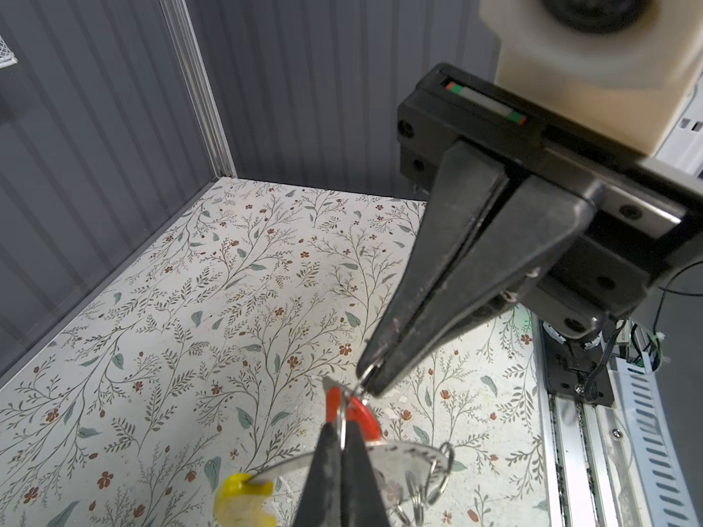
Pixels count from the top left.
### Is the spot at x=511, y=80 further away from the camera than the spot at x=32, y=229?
No

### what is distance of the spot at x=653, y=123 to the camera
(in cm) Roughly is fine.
9

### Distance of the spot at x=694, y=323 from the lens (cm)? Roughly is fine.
49

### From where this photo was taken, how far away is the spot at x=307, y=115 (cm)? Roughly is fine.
74

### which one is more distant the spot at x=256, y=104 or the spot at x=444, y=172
spot at x=256, y=104

